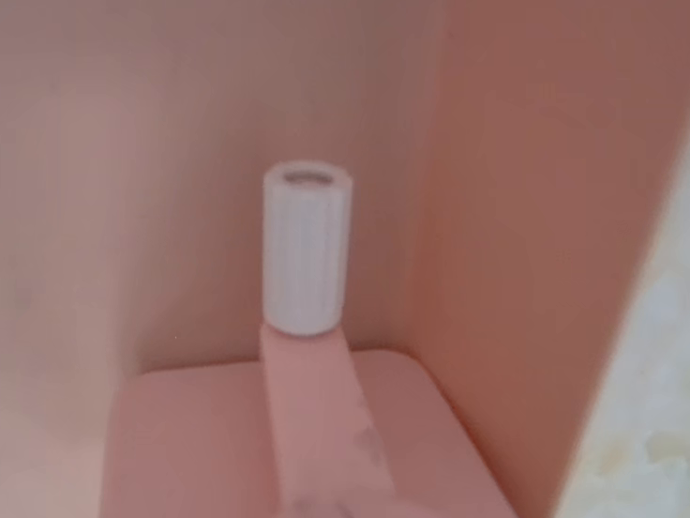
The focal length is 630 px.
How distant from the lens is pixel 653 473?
15.9cm

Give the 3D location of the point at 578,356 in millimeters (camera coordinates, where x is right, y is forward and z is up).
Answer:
(27, 76, -11)

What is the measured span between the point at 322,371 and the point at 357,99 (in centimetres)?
3.7

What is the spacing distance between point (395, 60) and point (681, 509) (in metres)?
0.143

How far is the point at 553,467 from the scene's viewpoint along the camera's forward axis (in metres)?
0.082

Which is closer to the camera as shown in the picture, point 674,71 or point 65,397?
point 674,71

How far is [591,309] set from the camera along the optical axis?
2.88 inches

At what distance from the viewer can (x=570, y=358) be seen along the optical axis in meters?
0.077

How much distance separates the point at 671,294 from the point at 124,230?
0.106 m

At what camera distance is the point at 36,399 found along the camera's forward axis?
99 millimetres

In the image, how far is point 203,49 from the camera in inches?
3.30

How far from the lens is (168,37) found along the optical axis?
0.082m

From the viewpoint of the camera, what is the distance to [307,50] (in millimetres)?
88

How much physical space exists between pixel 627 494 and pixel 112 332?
0.133 metres

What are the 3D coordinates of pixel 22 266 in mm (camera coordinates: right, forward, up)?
(-47, 89, -1)

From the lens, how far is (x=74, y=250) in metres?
0.090

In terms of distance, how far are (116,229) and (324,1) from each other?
4.1 cm

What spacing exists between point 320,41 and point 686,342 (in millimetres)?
102

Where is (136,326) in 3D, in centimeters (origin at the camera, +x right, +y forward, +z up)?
(-3.4, 9.8, -1.0)
